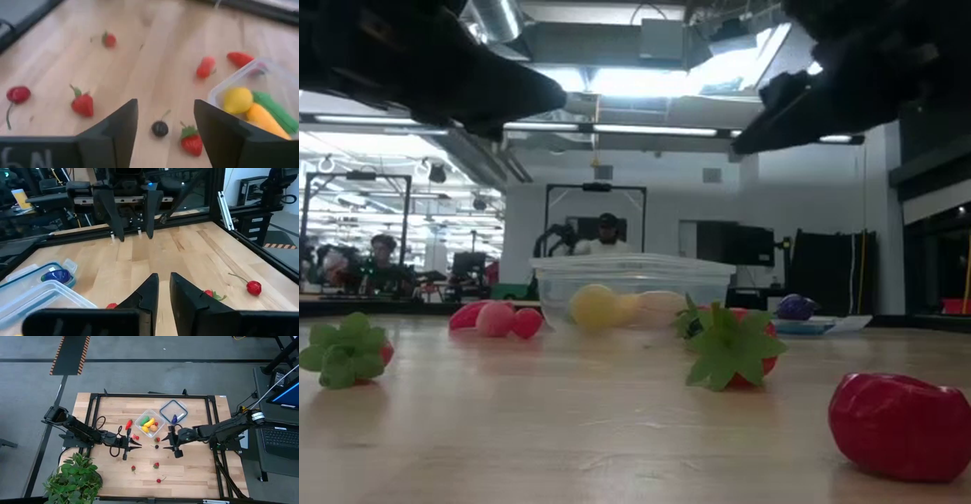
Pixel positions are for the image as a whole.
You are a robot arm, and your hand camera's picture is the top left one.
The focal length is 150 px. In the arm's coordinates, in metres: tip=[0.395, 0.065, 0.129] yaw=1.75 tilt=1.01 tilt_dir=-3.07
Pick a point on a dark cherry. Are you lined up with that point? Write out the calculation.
Dark cherry: pixel (159, 128)
Going straight down, the gripper lands at: (140, 152)
Offset right in the picture ~ 0.026 m
Offset up in the picture ~ 0.029 m
Picture right, in the arm's axes = (cos(yaw), sin(yaw)) = (cos(1.75), sin(1.75)) = (-0.178, 0.984)
Picture up, in the arm's axes = (-sin(yaw), cos(yaw)) = (-0.984, -0.178)
Move = offset right * picture right + offset up * picture up = 0.026 * (-0.178, 0.984) + 0.029 * (-0.984, -0.178) = (-0.033, 0.020) m
New position = tip + move = (0.395, 0.065) + (-0.033, 0.020) = (0.362, 0.085) m
Distance to move = sqrt((-0.033)**2 + 0.020**2) = 0.039 m
Lined up (within 0.02 m)? 0.039 >= 0.02, so no
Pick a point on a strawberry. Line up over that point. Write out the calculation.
Strawberry: pixel (192, 142)
Going straight down, the gripper lands at: (140, 152)
Offset right in the picture ~ 0.072 m
Offset up in the picture ~ 0.011 m
Picture right, in the arm's axes = (cos(yaw), sin(yaw)) = (cos(1.75), sin(1.75)) = (-0.178, 0.984)
Picture up, in the arm's axes = (-sin(yaw), cos(yaw)) = (-0.984, -0.178)
Move = offset right * picture right + offset up * picture up = 0.072 * (-0.178, 0.984) + 0.011 * (-0.984, -0.178) = (-0.024, 0.069) m
New position = tip + move = (0.395, 0.065) + (-0.024, 0.069) = (0.371, 0.134) m
Distance to move = sqrt((-0.024)**2 + 0.069**2) = 0.073 m
Lined up before the move (within 0.02 m)? 0.073 >= 0.02, so no
